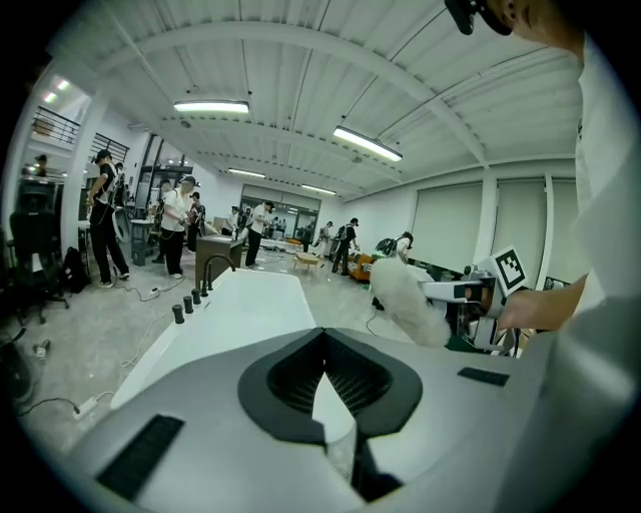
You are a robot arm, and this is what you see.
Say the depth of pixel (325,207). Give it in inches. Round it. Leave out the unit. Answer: 199
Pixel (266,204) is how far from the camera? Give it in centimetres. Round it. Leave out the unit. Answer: 321
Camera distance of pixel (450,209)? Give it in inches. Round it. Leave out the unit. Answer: 94
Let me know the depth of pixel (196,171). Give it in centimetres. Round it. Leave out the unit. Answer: 407
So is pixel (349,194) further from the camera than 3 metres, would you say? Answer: yep
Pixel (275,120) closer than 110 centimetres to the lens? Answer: nope
